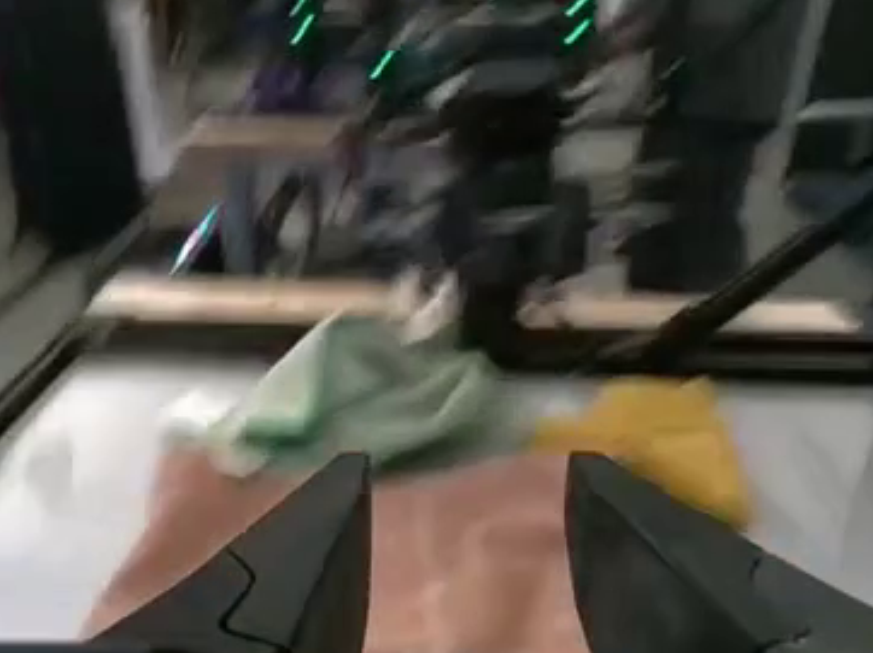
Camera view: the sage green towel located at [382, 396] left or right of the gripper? That's left.
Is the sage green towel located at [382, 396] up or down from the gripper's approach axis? Shift down.
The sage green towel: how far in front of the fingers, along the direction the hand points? The sage green towel is 385 mm ahead.
